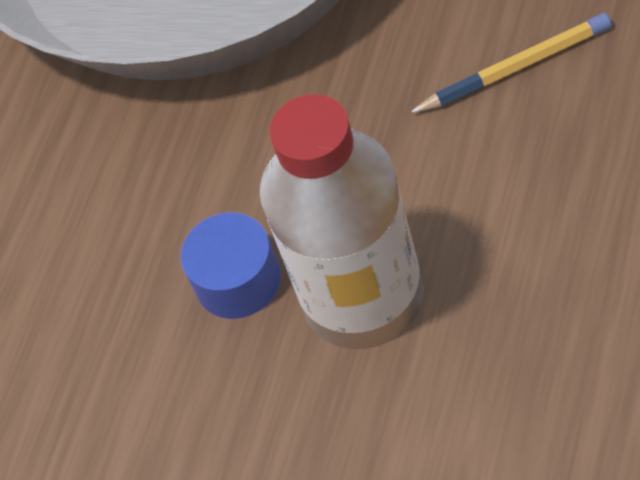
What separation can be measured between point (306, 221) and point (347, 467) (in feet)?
0.37

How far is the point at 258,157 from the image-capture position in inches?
30.38

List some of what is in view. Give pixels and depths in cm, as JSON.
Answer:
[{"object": "pencil", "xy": [517, 62], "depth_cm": 76.4}]

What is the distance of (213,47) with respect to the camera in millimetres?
753

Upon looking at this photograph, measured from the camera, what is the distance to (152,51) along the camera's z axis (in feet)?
2.66

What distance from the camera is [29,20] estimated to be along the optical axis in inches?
32.47

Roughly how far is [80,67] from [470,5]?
19.6 cm

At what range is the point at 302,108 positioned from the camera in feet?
2.04

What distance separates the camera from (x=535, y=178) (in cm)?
73.8

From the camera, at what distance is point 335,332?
70.0cm

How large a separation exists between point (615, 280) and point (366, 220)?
132 mm

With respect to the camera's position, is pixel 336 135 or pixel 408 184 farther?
pixel 408 184

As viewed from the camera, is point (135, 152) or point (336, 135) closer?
point (336, 135)

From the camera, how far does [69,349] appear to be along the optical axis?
0.73 meters

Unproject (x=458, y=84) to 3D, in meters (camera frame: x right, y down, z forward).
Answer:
(0.064, -0.072, 0.764)

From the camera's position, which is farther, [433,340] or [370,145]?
[433,340]

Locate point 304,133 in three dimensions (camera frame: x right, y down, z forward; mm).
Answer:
(-6, -40, 614)

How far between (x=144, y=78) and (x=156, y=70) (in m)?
0.03
